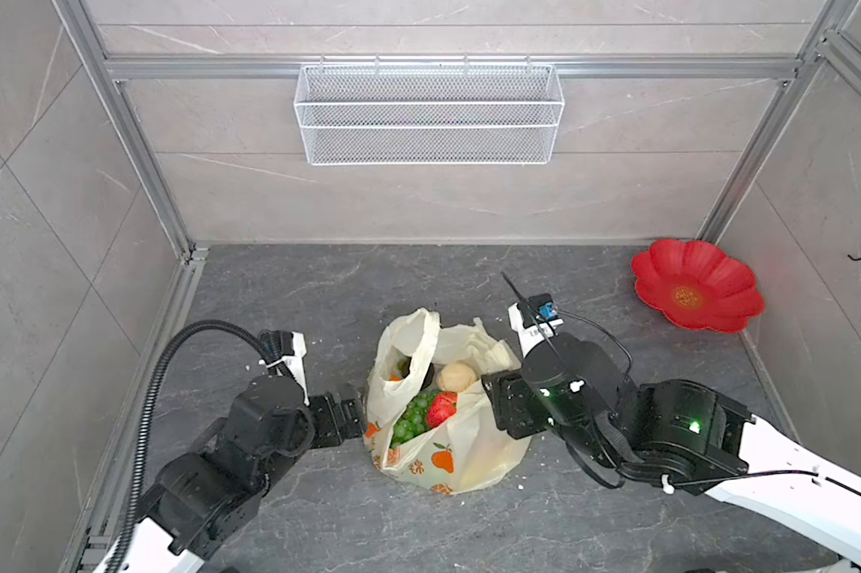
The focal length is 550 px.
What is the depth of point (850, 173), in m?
0.867
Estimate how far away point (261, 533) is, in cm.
84.0
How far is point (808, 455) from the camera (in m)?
0.433
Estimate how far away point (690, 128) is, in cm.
104.1
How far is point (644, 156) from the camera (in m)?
1.094
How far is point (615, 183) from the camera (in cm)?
113.5
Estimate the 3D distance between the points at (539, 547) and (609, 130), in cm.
75.2
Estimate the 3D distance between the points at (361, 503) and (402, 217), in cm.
61.2
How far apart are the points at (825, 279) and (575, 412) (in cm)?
73.8
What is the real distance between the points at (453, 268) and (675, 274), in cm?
48.2
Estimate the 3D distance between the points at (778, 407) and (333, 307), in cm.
88.2
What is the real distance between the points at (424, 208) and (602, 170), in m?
0.375
